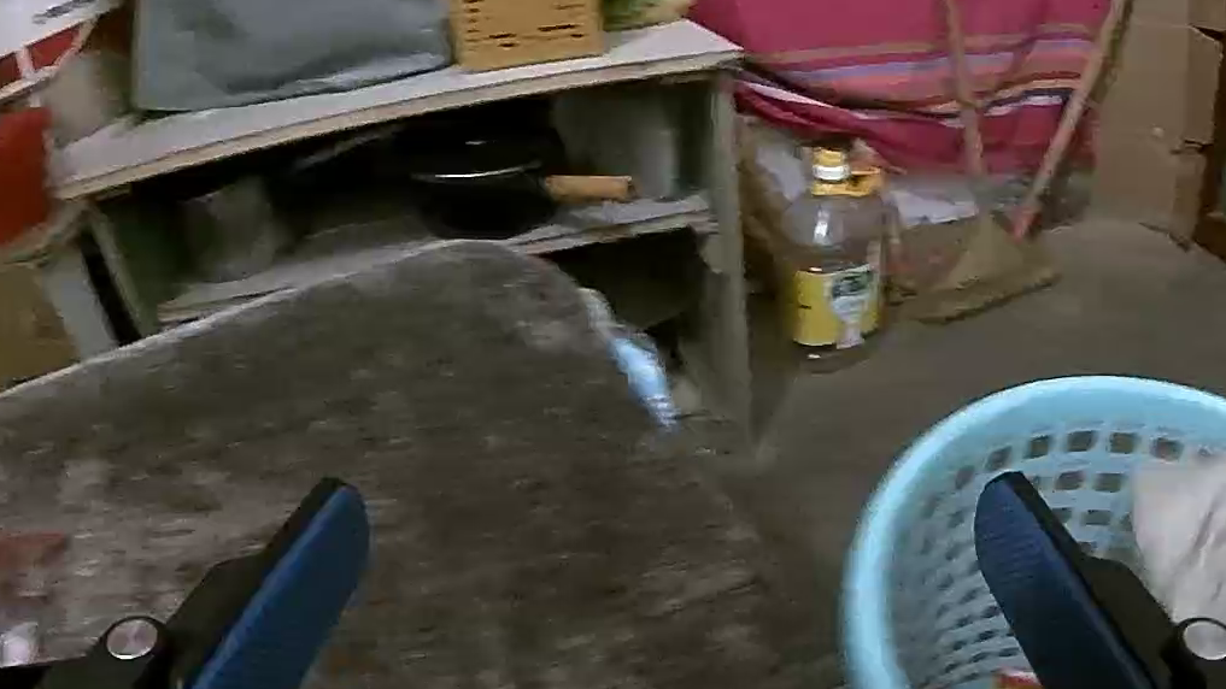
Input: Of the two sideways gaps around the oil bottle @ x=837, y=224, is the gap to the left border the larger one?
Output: Yes.
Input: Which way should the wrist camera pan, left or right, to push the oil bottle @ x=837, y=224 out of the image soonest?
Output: Left.
